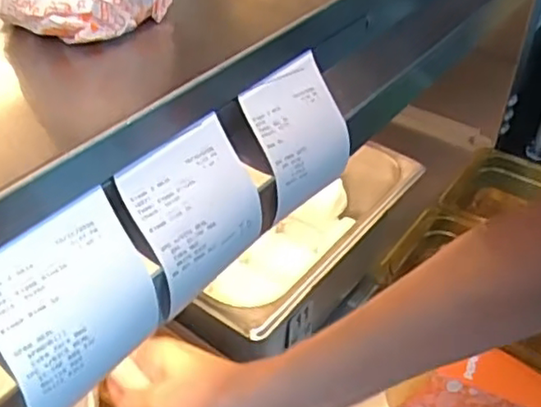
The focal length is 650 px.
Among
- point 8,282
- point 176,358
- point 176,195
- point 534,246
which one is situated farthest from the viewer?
point 176,358

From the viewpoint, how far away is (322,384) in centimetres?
42.6

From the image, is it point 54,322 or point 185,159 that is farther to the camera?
point 185,159

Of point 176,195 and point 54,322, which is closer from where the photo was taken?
point 54,322

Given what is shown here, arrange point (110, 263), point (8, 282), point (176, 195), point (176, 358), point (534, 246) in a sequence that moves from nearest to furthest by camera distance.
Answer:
point (8, 282) < point (110, 263) < point (176, 195) < point (534, 246) < point (176, 358)

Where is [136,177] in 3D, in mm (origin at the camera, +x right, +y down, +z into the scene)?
(-70, -14, 336)

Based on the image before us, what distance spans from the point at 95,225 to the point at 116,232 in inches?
0.44

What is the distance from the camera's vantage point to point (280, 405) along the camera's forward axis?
0.43 m

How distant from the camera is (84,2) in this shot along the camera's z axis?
1.133 ft

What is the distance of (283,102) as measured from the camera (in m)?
0.41

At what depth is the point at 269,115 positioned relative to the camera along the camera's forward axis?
0.40 m

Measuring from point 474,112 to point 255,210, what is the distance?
2.411ft

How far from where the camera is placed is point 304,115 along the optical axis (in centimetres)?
42.4

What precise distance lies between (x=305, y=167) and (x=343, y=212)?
427 mm

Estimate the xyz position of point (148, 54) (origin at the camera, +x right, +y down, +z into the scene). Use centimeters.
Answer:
(-7.8, -9.4, 40.1)

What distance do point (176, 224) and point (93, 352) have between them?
78mm

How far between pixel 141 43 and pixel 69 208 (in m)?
0.14

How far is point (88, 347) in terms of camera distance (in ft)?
0.99

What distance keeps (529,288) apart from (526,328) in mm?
37

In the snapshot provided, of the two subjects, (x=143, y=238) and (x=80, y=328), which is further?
(x=143, y=238)

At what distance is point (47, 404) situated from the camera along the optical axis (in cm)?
29.0

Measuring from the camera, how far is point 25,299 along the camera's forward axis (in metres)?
0.29

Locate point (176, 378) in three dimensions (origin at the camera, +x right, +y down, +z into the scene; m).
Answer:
(-0.063, 0.114, 0.436)
